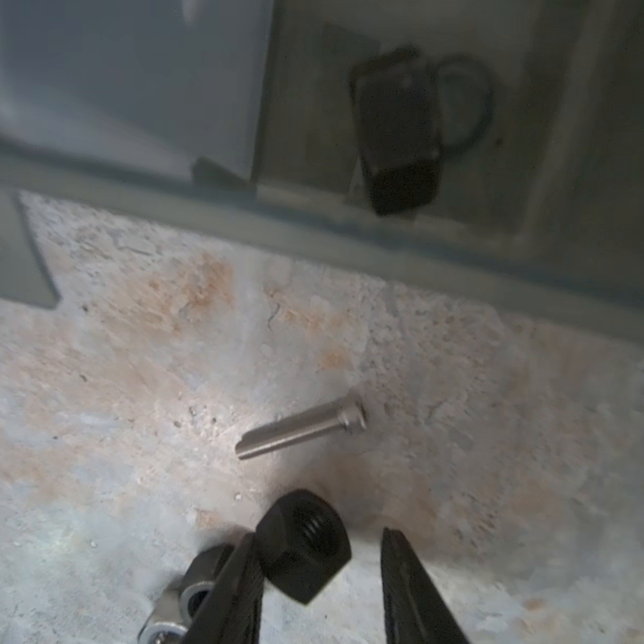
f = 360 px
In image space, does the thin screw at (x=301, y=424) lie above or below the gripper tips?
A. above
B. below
A. above

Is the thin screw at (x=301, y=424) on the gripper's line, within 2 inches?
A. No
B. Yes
B. Yes

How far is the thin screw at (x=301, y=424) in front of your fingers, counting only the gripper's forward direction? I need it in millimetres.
13 millimetres

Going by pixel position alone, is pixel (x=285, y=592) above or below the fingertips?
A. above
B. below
B. below

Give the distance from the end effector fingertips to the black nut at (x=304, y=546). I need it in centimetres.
1.0 centimetres

